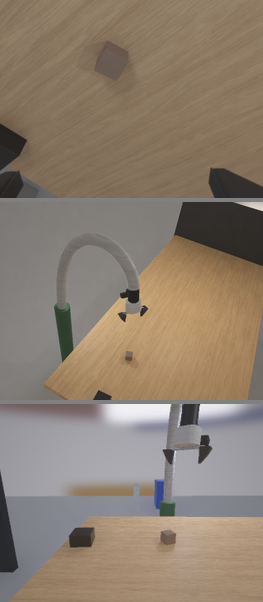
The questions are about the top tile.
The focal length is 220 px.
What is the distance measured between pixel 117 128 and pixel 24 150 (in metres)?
0.190

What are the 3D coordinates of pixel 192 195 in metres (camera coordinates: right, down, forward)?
(0.144, 0.225, 0.527)

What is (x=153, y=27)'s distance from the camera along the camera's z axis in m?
0.299

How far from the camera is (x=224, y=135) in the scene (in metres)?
0.416

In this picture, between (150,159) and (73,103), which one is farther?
(150,159)

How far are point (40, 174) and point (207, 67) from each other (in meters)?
0.394

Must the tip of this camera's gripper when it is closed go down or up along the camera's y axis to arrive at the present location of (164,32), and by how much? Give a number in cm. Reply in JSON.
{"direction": "up", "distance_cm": 12.3}

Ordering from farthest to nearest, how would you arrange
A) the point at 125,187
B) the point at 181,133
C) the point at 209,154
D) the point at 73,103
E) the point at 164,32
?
the point at 125,187
the point at 209,154
the point at 181,133
the point at 73,103
the point at 164,32

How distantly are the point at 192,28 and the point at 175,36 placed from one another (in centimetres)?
2.4

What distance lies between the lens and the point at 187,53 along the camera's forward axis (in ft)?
1.054

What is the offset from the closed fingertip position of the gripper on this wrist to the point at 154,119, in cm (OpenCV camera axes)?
(4.7, 0.3, 29.6)

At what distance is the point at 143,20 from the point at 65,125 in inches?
8.86

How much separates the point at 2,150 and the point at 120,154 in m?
0.206

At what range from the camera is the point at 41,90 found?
1.165 feet

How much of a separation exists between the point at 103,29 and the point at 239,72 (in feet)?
0.692

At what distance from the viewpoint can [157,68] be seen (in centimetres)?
33.4

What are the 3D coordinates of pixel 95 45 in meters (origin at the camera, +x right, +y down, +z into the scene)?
(-0.050, -0.075, 0.312)

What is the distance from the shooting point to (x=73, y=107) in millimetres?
375

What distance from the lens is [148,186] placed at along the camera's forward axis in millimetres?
505

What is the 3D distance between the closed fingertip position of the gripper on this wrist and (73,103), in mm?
288

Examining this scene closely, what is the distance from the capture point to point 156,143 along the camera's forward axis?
42.6cm

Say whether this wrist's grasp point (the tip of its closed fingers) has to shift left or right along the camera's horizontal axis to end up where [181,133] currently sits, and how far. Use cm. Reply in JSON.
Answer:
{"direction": "right", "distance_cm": 9.9}

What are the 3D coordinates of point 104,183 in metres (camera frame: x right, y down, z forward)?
(-0.061, 0.186, 0.497)

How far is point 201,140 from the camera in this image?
42.2 cm

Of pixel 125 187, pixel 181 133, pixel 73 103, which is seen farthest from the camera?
pixel 125 187
